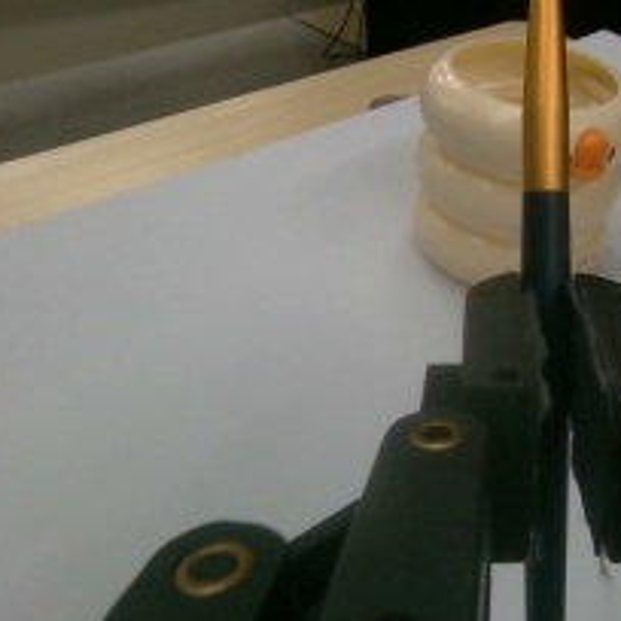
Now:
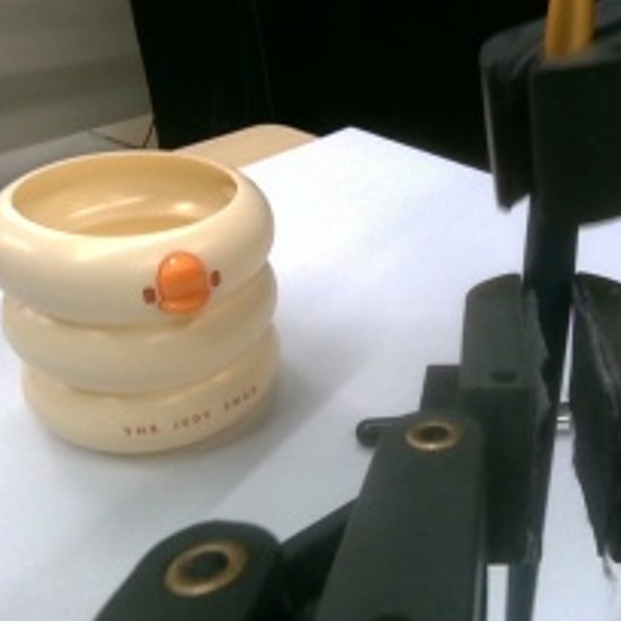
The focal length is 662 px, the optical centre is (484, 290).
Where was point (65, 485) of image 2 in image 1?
[452, 309]
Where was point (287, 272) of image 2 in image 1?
hidden
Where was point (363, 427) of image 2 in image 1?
out of view
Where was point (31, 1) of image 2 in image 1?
out of view
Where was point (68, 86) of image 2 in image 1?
out of view
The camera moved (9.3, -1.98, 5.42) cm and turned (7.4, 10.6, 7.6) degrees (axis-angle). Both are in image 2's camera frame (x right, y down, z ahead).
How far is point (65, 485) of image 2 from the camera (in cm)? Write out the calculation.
Match in image 1: (452, 309)
Lens distortion: small
With the camera's turn undone = (452, 309) rotated by (-7.4, -10.6, -7.6) degrees = (334, 410)
Parallax in x = 334 - 65 = 269 px
Pixels from centre = 334 - 484 = -150 px
Depth = (focal length * move right - pixels from centre * move ahead) / parallax = (662 * 9.3 - (-150) * 5.42) / 269 = (6156.6 - (-813)) / 269 = 6969.6 / 269 = 25.9 cm
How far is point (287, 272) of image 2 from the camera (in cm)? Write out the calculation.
Match in image 1: hidden, so can't triangulate
Estimated depth ~ 40.2 cm
